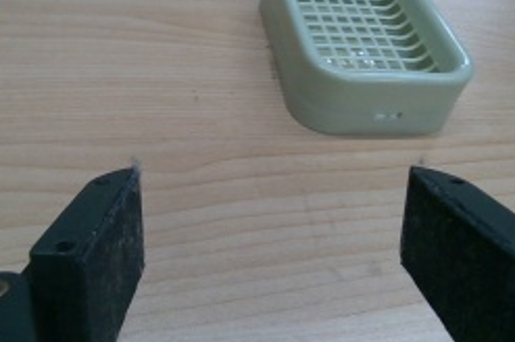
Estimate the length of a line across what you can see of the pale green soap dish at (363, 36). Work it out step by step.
Physical span ~ 9.6 cm
Edges: (267, 41), (457, 41)
Span in the image = 457 - 267 = 190 px
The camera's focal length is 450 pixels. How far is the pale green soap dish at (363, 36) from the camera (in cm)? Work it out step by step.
Distance = focal length * physical span / span in the image = 450 * 9.6 / 190 = 22.7 cm
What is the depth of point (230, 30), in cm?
26.3
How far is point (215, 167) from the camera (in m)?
0.198
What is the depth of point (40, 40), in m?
0.238
